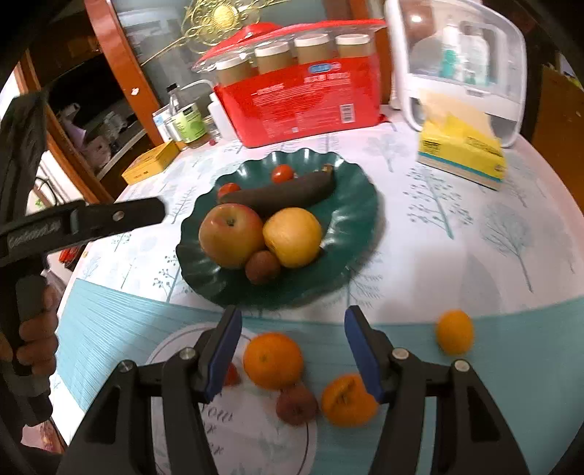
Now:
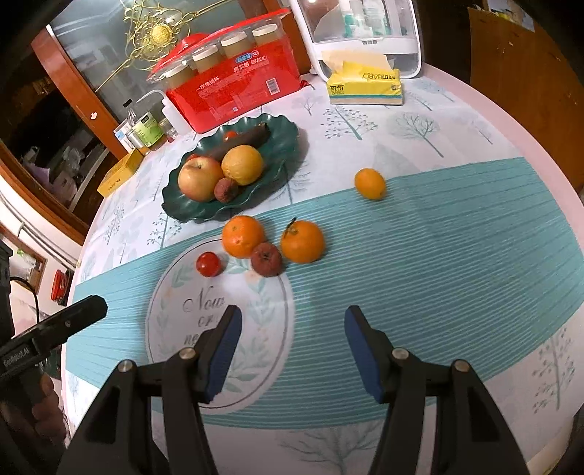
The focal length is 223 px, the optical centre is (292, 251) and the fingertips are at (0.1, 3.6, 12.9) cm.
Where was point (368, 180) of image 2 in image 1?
[456, 331]
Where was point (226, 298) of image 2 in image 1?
[235, 417]
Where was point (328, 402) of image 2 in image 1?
out of view
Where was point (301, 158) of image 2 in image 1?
[373, 244]
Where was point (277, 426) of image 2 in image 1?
out of view
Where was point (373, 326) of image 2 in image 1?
out of view
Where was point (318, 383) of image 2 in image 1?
out of view
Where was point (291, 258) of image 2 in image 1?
[330, 421]
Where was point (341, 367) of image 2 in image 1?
out of view
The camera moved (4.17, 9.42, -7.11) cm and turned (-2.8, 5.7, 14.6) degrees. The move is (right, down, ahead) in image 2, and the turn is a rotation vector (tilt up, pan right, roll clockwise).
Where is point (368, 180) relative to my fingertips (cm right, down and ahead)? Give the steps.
Same point in image 1: (456, 331)
Lens distortion: too large to triangulate
Depth ~ 20.5 cm
Right of the camera ~ 7.5 cm
Down from the camera ~ -7.0 cm
From the fingertips = (right, down, depth) - fingertips = (7.5, -7.0, 20.5) - (0.1, 3.6, 12.9) = (7.4, -10.6, 7.6) cm
Would closing now pinch that exact spot? no
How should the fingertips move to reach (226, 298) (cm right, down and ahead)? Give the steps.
Same point in image 1: (235, 417)
Lens distortion: too large to triangulate
Depth ~ 22.0 cm
Right of the camera ~ -6.9 cm
Down from the camera ~ 4.9 cm
From the fingertips = (right, down, depth) - fingertips = (-6.9, 4.9, 22.0) - (0.1, 3.6, 12.9) = (-7.0, 1.3, 9.1) cm
Would closing now pinch that exact spot? no
